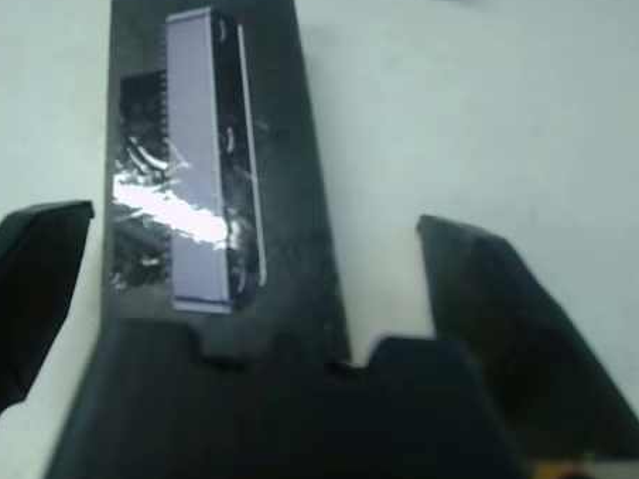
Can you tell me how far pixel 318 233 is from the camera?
0.097m

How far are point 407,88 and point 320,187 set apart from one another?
6.6cm

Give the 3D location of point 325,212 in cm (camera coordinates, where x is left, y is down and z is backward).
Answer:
(-0.1, -0.6, -9.9)

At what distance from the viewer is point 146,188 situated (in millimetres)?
96

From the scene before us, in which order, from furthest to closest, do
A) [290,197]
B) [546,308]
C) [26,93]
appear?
1. [26,93]
2. [290,197]
3. [546,308]

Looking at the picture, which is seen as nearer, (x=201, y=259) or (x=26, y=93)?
(x=201, y=259)

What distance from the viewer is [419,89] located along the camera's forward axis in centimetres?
14.7

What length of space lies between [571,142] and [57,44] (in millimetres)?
176

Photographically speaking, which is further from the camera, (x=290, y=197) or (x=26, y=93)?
(x=26, y=93)

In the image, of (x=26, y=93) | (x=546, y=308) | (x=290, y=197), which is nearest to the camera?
(x=546, y=308)

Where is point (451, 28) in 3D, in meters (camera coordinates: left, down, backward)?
(-0.045, -0.074, -0.157)

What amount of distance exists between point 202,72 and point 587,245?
4.70 inches

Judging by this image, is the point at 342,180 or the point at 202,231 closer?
the point at 202,231

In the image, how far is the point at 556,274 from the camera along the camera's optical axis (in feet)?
0.426

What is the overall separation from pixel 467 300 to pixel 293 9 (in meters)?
0.091

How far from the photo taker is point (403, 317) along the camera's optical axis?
121 mm

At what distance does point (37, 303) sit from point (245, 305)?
0.044 meters

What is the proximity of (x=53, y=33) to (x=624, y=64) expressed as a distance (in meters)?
0.199

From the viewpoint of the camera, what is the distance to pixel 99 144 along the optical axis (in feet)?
0.417

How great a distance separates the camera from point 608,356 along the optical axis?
4.85 inches

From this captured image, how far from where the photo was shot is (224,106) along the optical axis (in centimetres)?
10.6

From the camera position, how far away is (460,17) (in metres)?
0.159

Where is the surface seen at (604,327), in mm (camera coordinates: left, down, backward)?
(-77, 24, -126)
